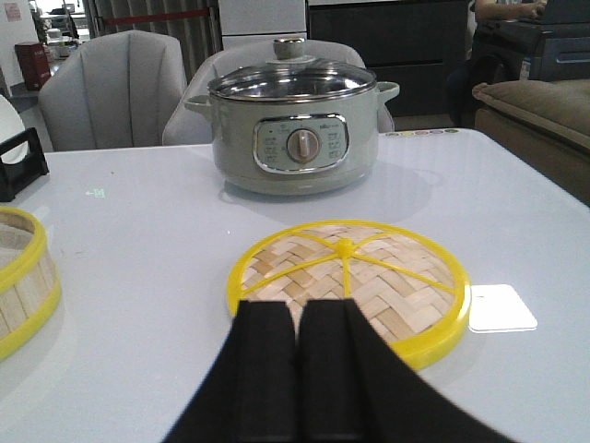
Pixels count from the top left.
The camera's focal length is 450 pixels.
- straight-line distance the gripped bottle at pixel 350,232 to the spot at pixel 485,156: no gripped bottle in view
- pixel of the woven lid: 348,289
